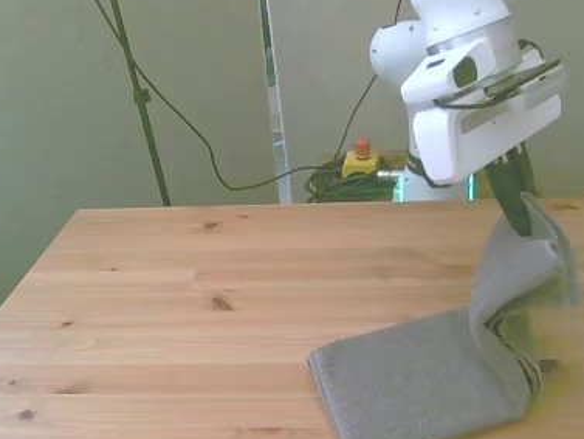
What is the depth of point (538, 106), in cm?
64.9
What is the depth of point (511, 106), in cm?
62.2
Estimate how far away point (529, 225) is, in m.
0.653
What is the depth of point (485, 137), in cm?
59.7
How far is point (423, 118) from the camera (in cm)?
57.9
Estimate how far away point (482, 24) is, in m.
0.564
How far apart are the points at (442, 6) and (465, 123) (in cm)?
10.9
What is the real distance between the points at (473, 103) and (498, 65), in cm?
4.2
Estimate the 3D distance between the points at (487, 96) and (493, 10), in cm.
7.9
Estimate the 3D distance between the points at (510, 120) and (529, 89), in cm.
5.1
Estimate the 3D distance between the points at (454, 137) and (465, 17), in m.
0.111
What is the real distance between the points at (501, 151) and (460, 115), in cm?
6.7
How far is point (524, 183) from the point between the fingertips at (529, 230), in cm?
5.5
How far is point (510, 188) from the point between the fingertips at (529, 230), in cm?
6.2
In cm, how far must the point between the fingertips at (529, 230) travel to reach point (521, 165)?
7.5
